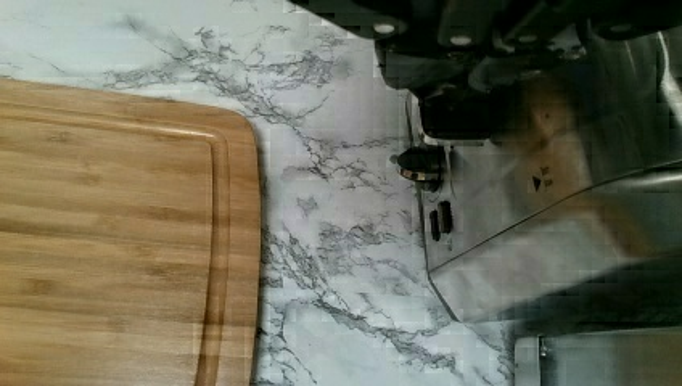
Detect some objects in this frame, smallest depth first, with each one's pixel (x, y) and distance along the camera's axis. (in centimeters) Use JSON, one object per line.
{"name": "silver toaster", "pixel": [573, 206], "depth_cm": 15.6}
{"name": "metallic appliance", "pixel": [628, 357], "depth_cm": 19.0}
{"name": "wooden cutting board", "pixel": [129, 225], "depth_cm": 26.4}

